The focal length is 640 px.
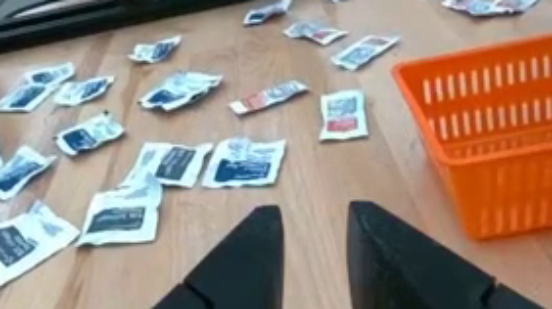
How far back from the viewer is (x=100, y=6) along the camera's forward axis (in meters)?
0.743

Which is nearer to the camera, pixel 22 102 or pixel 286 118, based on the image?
pixel 286 118

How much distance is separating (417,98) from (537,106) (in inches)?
2.84

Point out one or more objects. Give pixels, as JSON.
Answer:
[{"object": "orange basket", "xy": [551, 135]}]

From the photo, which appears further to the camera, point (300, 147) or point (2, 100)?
point (2, 100)

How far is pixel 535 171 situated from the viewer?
0.951 feet

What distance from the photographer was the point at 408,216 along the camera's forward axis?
1.141ft

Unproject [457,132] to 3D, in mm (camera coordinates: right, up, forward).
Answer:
(108, 14, 385)

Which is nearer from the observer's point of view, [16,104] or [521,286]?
[521,286]

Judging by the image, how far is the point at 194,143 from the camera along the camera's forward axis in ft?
1.502

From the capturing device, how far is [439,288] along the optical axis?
7.4 centimetres

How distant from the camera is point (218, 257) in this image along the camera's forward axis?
3.22 inches

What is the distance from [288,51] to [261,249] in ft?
1.620

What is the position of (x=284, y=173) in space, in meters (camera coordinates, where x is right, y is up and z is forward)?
(0.005, -0.011, 0.405)

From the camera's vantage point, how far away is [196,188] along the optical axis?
1.337 ft

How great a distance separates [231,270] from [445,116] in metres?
0.324

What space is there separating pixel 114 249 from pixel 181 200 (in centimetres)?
5.3

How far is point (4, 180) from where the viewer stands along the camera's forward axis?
0.456 m
